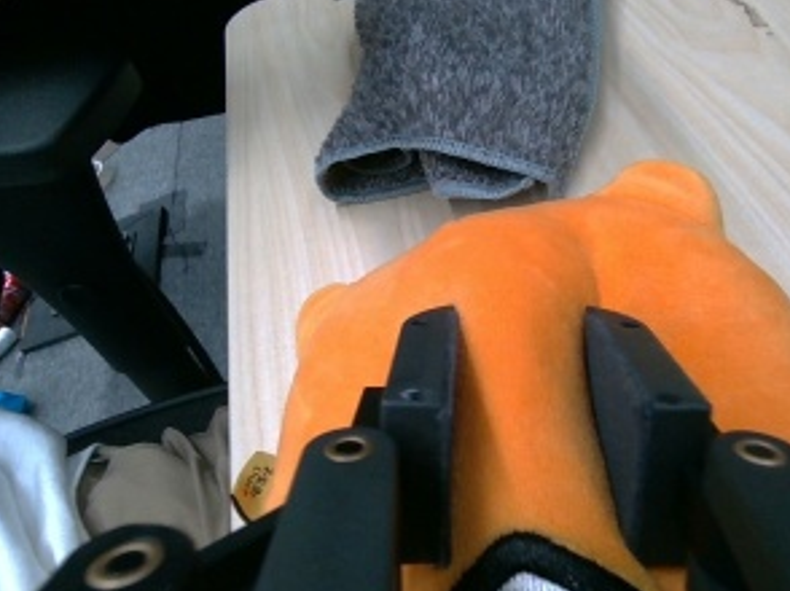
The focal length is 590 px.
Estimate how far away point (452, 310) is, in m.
0.103
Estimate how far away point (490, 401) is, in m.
0.087
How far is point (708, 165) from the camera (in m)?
0.228
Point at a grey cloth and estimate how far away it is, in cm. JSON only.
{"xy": [471, 71], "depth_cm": 22.3}
